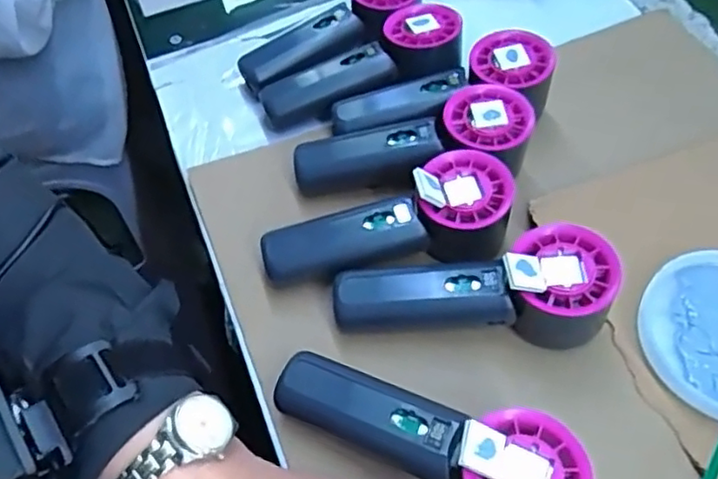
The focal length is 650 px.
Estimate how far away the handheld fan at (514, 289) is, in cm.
37.9
